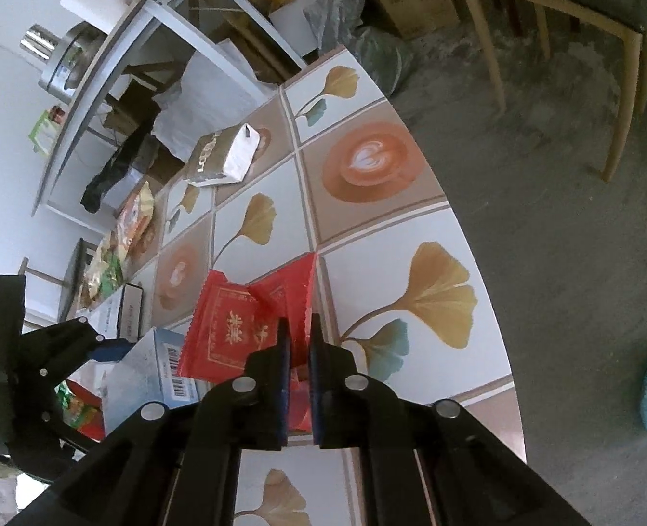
Is pixel [152, 19] in excess of 0.87 meters from the lens? Yes or no?
Answer:
no
So which is further, pixel [93, 347] or the bench at [396, 302]?
Answer:
pixel [93, 347]
I need to know which is nearer the camera, the gold packet at [222, 157] or the pale blue box at [150, 369].
Answer:
the pale blue box
Hey, which is nearer the camera, pixel [103, 386] or pixel [219, 31]?
Answer:
pixel [103, 386]
Now determine: pixel [295, 155] or pixel [247, 17], which is farther from the camera?
Answer:
pixel [247, 17]
Please give distance of the bench at [396, 302] from pixel [93, 347]. Use meters.
Answer:
0.23 meters
